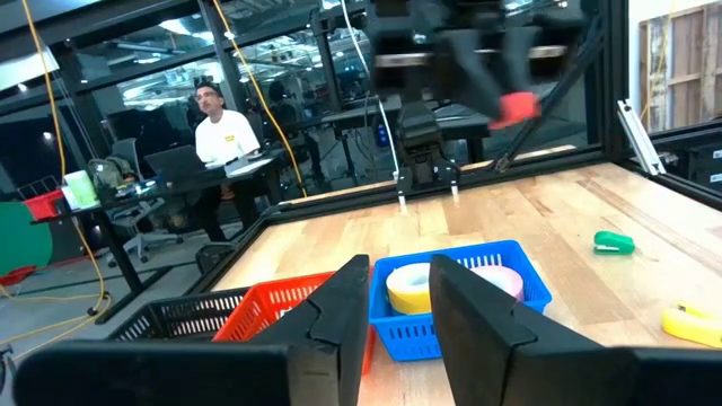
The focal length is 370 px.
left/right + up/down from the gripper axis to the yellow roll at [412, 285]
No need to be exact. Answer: right: 36 mm / down: 141 mm
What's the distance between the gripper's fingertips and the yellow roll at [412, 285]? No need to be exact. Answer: 260 mm
